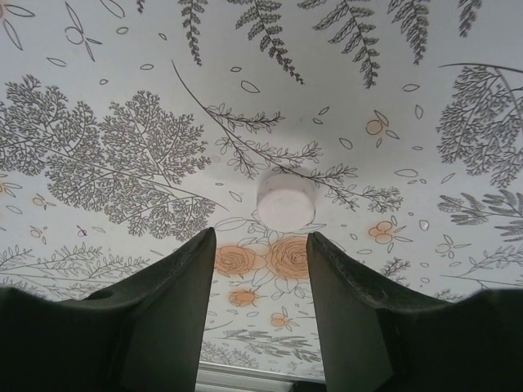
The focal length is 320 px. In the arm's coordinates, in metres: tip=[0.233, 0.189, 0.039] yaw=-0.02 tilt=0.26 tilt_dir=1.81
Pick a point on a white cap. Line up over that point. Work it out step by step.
White cap: pixel (286, 200)
Where the gripper would land: (262, 213)
Error right in the image ≈ 0.012 m
Error up in the image ≈ 0.007 m
Image right, in the arm's axes = (cos(yaw), sin(yaw)) = (cos(-0.02), sin(-0.02)) = (1.000, -0.020)
Image up, in the arm's axes = (-sin(yaw), cos(yaw)) = (0.020, 1.000)
Move = error right · image right + error up · image up = 0.012 · (1.000, -0.020) + 0.007 · (0.020, 1.000) = (0.012, 0.007) m
Target = tip + move = (0.233, 0.189) + (0.012, 0.007) = (0.245, 0.196) m
Distance to move = √(0.012² + 0.007²) = 0.014 m
Already lined up (within 0.02 m)? 0.014 < 0.02, so yes
